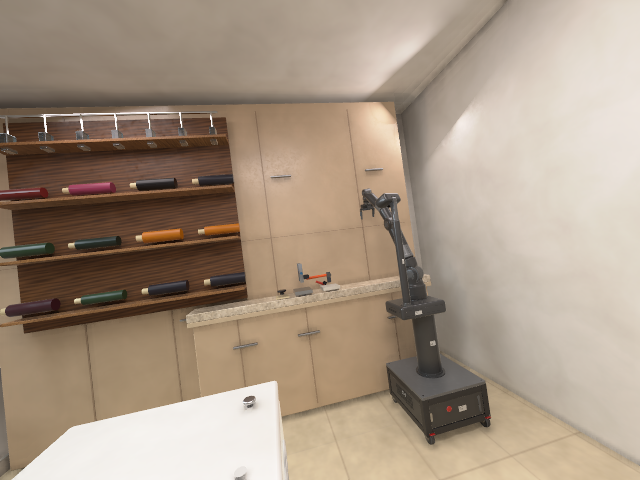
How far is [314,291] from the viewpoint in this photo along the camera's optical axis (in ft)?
7.111

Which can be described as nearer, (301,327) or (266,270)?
(301,327)

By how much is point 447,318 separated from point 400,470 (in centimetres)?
152.4

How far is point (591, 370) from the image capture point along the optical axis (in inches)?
56.05

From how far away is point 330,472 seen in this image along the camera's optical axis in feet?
4.791

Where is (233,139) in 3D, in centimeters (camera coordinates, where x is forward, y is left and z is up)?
(219.7, 74.8, 86.9)

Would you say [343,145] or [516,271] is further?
[343,145]

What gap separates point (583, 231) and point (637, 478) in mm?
1202

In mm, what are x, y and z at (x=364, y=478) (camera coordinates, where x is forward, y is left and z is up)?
(1397, -245, -1311)

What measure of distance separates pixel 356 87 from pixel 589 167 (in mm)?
1793

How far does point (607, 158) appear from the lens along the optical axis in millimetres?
1250

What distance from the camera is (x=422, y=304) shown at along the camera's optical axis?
1.727 meters

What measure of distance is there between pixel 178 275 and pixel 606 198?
2708mm

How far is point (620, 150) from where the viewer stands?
120.2cm

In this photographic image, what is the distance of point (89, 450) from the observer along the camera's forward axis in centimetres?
62.8

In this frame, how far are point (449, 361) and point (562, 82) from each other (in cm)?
190.0

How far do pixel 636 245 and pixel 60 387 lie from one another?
11.886 ft

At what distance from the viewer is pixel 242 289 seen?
6.401ft

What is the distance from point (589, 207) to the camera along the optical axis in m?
1.343

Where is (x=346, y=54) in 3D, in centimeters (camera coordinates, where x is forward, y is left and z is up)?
(191.0, -19.9, 139.4)

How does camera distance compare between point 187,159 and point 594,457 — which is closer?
point 594,457
